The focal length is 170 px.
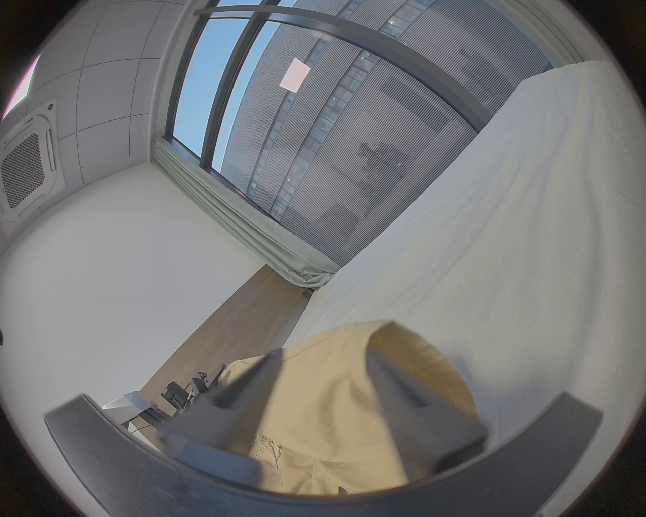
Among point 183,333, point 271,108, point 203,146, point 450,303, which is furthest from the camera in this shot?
point 203,146

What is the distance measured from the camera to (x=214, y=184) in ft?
4.073

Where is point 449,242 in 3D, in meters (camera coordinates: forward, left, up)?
(0.332, -0.270, 0.035)

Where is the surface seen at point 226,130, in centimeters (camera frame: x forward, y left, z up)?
(112.3, 80.0, 104.7)

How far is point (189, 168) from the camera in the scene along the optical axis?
1237 millimetres

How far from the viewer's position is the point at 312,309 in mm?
1071

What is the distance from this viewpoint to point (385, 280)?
501 millimetres

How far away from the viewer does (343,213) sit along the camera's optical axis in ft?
3.857

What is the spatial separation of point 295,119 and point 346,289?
3.541 ft

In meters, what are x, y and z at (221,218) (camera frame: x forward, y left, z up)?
(1.347, 0.878, 0.336)

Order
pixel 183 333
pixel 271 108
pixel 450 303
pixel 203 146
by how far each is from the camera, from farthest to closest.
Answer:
pixel 203 146, pixel 271 108, pixel 183 333, pixel 450 303

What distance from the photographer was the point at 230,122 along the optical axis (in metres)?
1.077

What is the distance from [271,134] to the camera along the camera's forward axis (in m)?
1.043

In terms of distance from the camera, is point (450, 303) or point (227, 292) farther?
point (227, 292)

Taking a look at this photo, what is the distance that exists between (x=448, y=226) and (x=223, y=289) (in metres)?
1.284

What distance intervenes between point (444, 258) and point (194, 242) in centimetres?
158.8

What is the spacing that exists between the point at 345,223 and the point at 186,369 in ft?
4.387

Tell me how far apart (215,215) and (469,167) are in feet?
5.581

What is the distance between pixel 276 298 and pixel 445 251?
1141 mm

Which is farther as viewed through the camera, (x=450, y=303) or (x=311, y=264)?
(x=311, y=264)

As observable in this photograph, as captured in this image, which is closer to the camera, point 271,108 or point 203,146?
point 271,108

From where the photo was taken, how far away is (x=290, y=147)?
105.6 cm

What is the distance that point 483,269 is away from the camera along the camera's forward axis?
0.206 m
